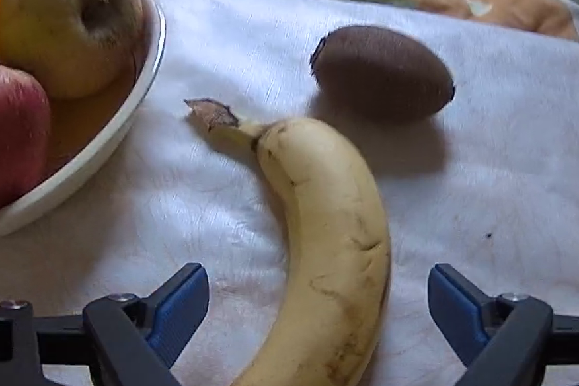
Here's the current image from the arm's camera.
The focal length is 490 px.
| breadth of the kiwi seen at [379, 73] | 4.3 cm. |
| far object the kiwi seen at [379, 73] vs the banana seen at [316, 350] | The kiwi. |
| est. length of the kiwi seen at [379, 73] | 6.6 cm. |
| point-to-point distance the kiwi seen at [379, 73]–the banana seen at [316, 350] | 13.5 cm. |
